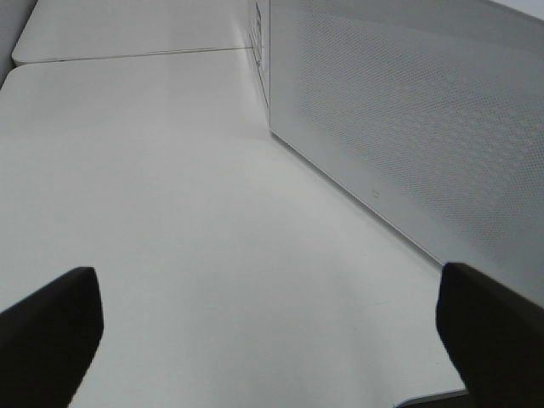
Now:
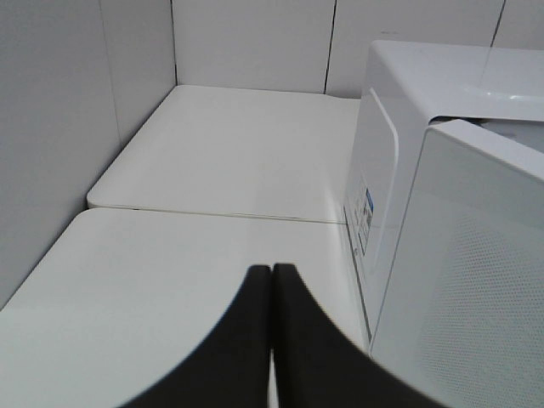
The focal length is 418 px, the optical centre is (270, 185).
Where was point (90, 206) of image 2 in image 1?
[18, 64]
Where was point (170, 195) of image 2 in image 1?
[91, 45]
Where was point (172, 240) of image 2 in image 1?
[102, 79]
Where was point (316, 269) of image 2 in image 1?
[229, 83]
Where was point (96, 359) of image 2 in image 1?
[62, 166]
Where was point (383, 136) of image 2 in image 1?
out of view
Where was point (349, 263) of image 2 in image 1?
[255, 75]
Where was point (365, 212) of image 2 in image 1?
[258, 23]
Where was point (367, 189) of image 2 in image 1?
[256, 3]
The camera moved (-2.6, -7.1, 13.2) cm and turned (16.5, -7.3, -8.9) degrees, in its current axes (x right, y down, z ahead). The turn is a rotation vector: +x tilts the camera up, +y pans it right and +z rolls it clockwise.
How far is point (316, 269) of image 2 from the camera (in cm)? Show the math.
In image 1: (229, 83)
Lens distortion: small
Without the rotation = (229, 83) rotated by (-16.5, 7.3, 8.9) degrees = (289, 204)
Parallax in y = 204 − 269 = -65 px
Pixels from centre = 204 − 185 = 19 px
Depth = (focal length × move down − pixels from centre × move ahead) / parallax = (418 × (-7.1) − 19 × 13.2) / (-65) = (-2967.8 − 250.8) / (-65) = -3218.6 / (-65) = 49.5 cm
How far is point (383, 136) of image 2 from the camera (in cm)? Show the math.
In image 1: out of view, so can't triangulate
Depth by eye ≈ 40.0 cm
